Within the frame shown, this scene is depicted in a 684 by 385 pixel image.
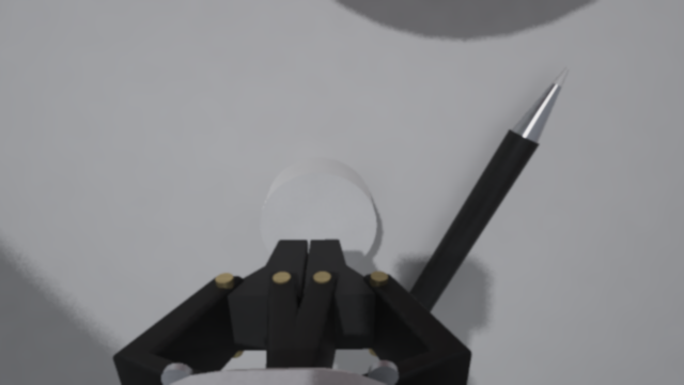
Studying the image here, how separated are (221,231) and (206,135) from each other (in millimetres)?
48

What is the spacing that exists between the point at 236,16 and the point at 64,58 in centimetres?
7.2

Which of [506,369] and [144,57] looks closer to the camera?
[144,57]

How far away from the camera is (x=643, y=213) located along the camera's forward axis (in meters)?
0.193

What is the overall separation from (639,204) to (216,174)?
8.08 inches

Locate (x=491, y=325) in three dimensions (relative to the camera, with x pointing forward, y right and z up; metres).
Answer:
(0.217, 0.084, -0.075)

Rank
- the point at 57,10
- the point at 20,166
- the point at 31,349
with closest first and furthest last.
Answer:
the point at 57,10 < the point at 20,166 < the point at 31,349

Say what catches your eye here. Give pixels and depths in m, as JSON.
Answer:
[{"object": "marker", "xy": [485, 197], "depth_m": 0.172}]

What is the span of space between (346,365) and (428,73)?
166 mm

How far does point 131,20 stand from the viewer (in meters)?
0.151

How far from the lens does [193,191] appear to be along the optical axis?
0.590ft

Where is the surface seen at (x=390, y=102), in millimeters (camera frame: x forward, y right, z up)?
(167, 21, 39)

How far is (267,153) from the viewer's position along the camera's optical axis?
0.174 meters

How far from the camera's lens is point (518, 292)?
0.686 ft

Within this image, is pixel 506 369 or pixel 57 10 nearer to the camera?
pixel 57 10

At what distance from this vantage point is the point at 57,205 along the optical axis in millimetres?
180

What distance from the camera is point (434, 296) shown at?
191 millimetres

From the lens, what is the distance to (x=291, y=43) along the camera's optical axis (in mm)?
156
